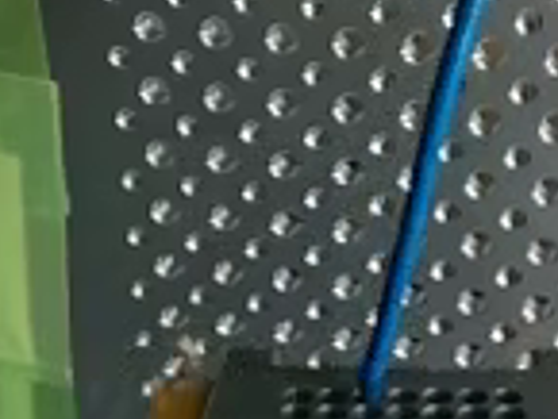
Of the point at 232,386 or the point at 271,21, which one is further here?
the point at 271,21

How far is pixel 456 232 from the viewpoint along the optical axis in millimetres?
345

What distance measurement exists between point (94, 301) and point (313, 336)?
76mm

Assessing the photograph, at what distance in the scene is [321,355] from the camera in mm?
381

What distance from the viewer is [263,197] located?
14.24 inches

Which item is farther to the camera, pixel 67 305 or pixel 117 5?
pixel 67 305

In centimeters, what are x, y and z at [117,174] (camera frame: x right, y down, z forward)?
(-5.0, -1.1, 37.1)

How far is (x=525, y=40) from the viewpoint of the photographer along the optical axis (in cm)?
31.5

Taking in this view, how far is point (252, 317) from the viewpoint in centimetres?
38.1

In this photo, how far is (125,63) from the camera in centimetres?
35.5

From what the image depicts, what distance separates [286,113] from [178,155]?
0.04m

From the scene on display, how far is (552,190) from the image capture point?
0.34 metres

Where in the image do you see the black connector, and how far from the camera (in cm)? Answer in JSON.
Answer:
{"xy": [405, 417], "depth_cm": 12.0}

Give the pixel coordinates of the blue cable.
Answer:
[452, 71]

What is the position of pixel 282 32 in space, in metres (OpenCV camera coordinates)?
(0.001, -0.051, 0.337)

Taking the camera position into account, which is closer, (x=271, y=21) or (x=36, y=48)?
(x=271, y=21)

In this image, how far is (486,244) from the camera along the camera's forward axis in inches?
13.73

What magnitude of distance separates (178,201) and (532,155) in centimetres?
11.3
